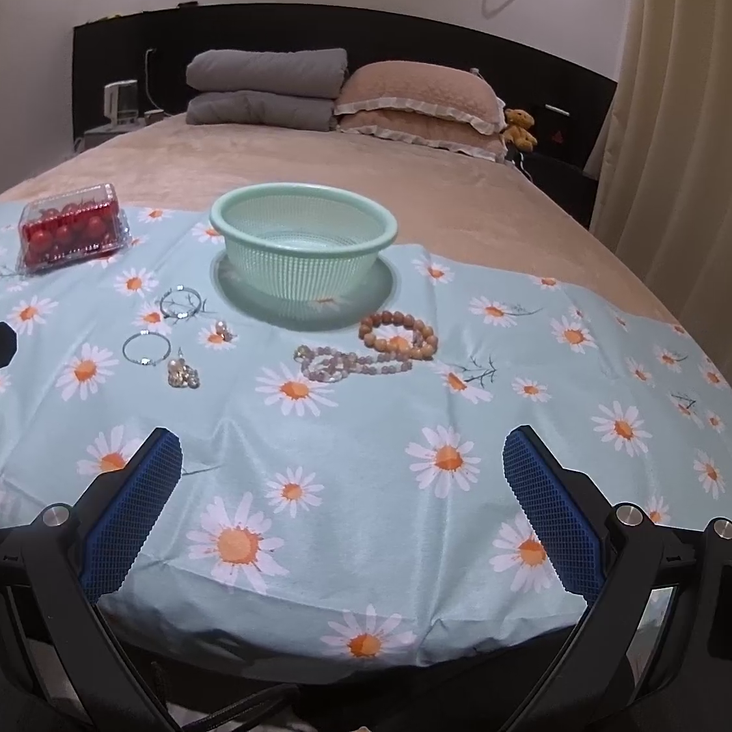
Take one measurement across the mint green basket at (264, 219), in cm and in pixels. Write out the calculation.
Physical span ≈ 15.5 cm
Edges: (222, 235), (382, 249)
Span in the image = √((382 − 222)² + (249 − 235)²) = 161 px
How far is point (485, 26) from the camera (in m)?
1.450
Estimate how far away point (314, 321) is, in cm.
40.4
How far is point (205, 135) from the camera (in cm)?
118.5
